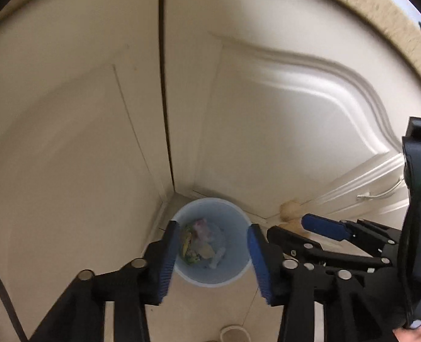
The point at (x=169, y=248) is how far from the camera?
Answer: 0.090 m
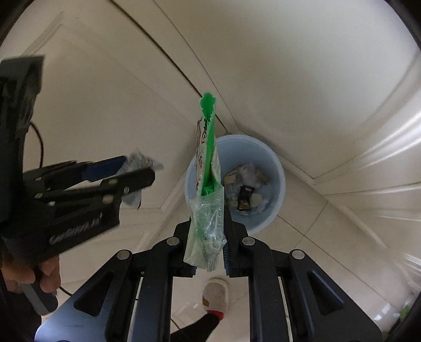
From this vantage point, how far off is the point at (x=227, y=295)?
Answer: 0.529 m
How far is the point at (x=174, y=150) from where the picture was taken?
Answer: 0.448 m
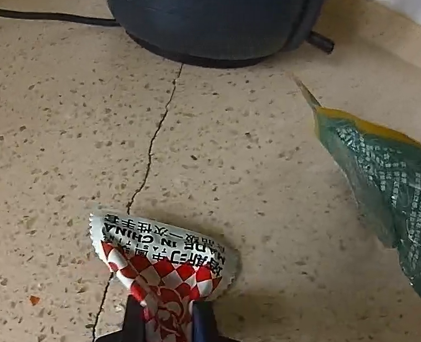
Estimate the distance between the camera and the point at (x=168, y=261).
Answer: 0.121 m
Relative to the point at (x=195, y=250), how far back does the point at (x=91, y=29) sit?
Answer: 0.100 m
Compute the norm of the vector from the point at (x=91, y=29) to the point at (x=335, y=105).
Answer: 0.180 m
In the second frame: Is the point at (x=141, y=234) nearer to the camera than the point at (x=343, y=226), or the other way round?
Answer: the point at (x=343, y=226)
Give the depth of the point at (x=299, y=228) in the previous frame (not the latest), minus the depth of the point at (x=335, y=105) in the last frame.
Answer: 0.277 m
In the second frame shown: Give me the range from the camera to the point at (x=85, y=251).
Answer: 0.364 m
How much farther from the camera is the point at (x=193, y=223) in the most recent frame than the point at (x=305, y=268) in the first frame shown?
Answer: 0.086 m
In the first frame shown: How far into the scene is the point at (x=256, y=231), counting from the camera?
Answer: 0.107 m
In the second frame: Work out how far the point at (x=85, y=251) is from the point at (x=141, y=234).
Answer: 0.253 m
